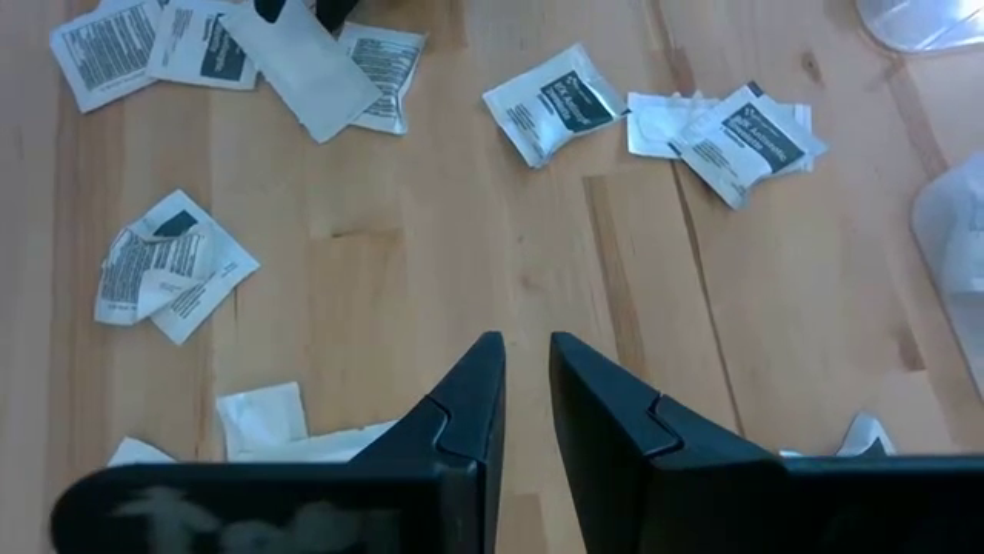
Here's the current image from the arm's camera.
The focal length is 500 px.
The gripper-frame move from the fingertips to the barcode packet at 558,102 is 2 cm to the right, 5 cm up and 16 cm forward.
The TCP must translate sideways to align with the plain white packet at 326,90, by 9 cm to the left.
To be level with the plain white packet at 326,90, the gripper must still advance 17 cm.
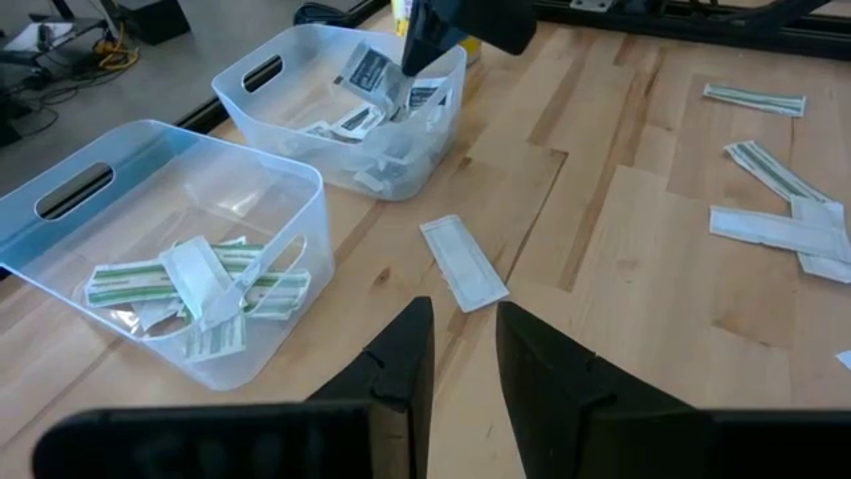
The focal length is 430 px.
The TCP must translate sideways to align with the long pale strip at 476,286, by 2 cm to the right.
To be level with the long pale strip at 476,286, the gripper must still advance 18 cm.
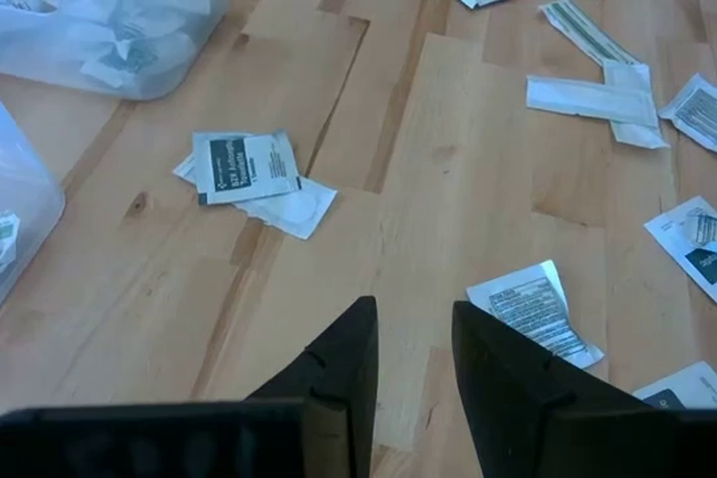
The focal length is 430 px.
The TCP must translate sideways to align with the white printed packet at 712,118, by 22 cm to the right.
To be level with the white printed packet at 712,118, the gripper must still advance 21 cm.
